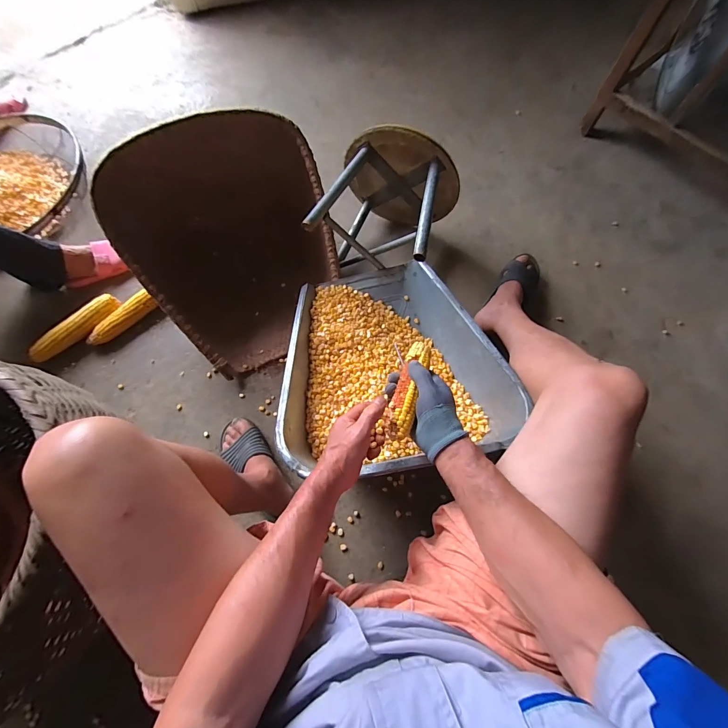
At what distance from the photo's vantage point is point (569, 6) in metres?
1.41

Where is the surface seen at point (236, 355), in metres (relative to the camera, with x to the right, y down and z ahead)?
(-0.332, -0.023, 0.877)

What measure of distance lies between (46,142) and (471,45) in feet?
5.31

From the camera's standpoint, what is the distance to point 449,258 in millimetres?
961

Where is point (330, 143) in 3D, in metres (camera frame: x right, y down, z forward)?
(-0.111, -0.729, 1.126)

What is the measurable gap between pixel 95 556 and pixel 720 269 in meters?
1.48

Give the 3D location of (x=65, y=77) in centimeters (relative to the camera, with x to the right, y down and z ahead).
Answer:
(-108.8, -104.2, 123.9)

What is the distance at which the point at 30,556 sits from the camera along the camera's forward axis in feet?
1.30

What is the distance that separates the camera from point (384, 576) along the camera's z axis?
704 mm

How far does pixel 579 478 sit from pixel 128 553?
48.2 centimetres

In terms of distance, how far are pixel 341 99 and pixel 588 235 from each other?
3.085 feet

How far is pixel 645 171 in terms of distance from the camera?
3.485 feet

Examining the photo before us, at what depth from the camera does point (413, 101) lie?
47.62 inches

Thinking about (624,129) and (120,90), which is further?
(120,90)

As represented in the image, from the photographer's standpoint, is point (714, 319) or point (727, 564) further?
point (714, 319)

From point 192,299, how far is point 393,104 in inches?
38.43

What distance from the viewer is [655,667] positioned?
9.54 inches

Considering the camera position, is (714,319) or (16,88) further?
(16,88)

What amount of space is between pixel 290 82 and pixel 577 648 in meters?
1.60

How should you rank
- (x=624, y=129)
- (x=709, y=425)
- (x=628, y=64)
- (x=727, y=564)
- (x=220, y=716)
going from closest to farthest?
(x=220, y=716), (x=727, y=564), (x=709, y=425), (x=628, y=64), (x=624, y=129)

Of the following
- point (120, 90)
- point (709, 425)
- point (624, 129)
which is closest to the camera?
point (709, 425)

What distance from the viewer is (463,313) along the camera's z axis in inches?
27.14

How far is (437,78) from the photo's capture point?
4.220 ft
